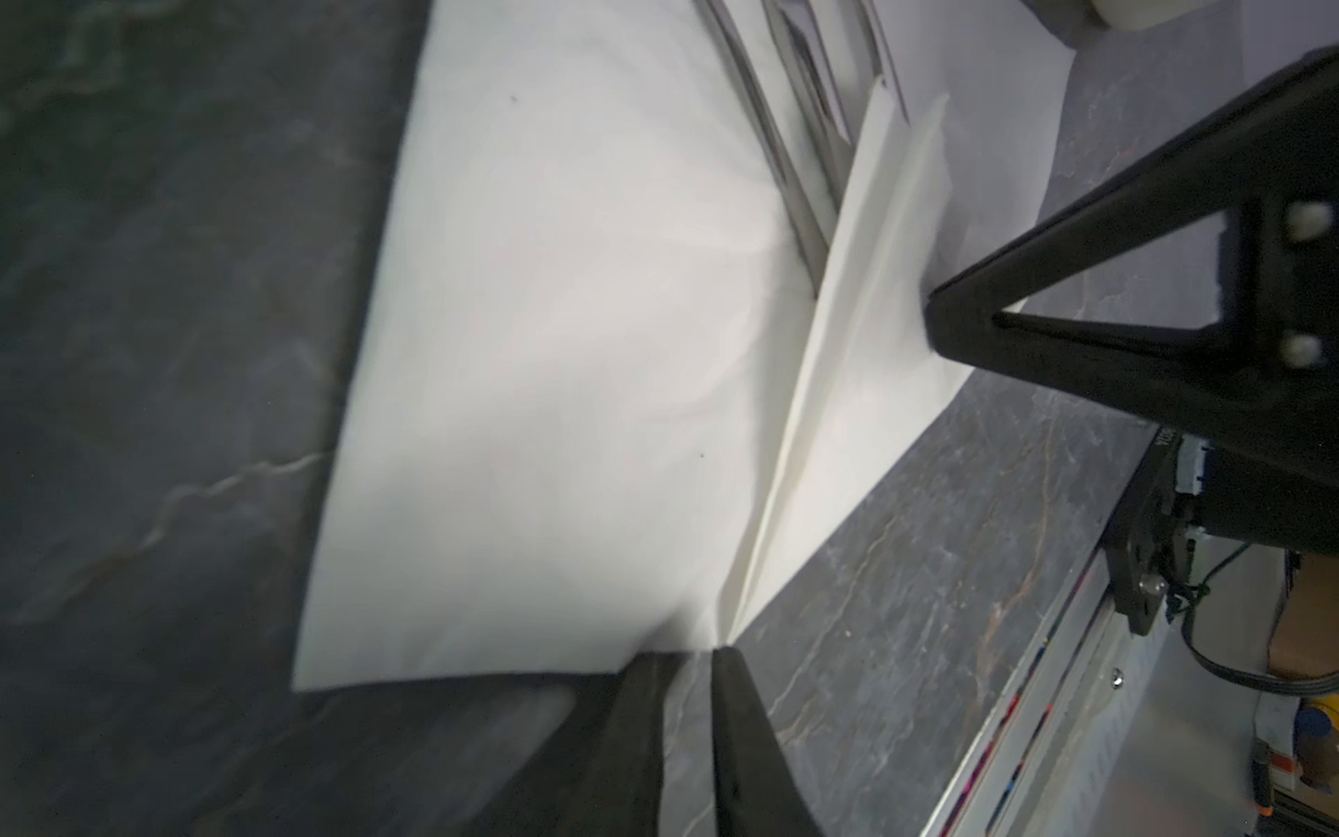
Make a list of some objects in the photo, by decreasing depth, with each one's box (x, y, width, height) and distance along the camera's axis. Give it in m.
- white paper sheet: [811, 0, 262, 275], 0.156 m
- white paper sheet: [725, 86, 239, 555], 0.125 m
- silver metal fork: [697, 0, 132, 296], 0.112 m
- white paper sheet: [294, 0, 667, 688], 0.085 m

